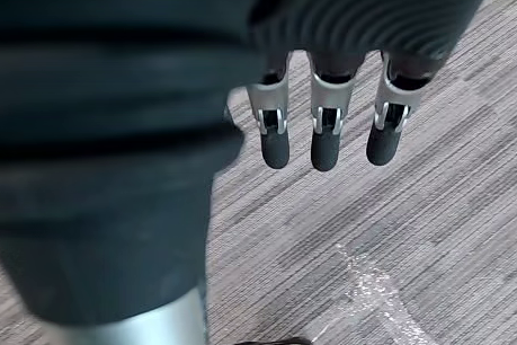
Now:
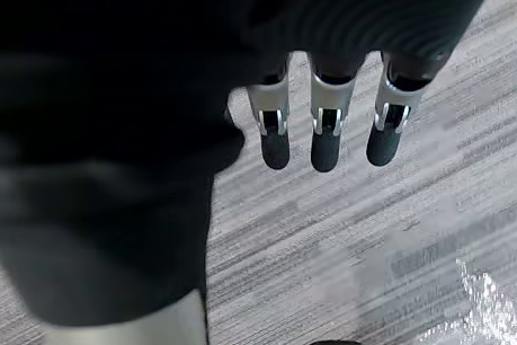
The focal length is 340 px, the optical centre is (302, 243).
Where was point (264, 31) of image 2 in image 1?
on the gripper
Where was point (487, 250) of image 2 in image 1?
[362, 230]
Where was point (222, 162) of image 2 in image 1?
on the gripper
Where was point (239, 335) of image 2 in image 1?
out of view
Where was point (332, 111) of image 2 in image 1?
on the gripper
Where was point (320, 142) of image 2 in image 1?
on the gripper
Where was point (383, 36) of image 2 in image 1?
on the gripper
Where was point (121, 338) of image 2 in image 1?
on the gripper
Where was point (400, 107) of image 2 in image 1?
on the gripper
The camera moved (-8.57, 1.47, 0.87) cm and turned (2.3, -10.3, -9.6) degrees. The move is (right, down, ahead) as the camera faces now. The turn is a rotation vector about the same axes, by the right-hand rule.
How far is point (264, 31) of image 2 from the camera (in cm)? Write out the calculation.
Match in image 1: it moves with the camera, so can't triangulate
Depth ≈ 5.6 cm
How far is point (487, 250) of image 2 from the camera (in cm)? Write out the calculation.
Match in image 1: (362, 230)
Lens distortion: small
Without the rotation = (362, 230) rotated by (-2.3, 10.3, 9.6) degrees = (428, 259)
Parallax in x = 428 − 487 = -59 px
Pixels from centre = 428 − 302 = 126 px
Depth = (focal length × move right − pixels from centre × move ahead) ÷ parallax = (340 × (-8.57) − 126 × 0.87) ÷ (-59) = (-2913.8 − 109.62) ÷ (-59) = -3023.42 ÷ (-59) = 51.2 cm
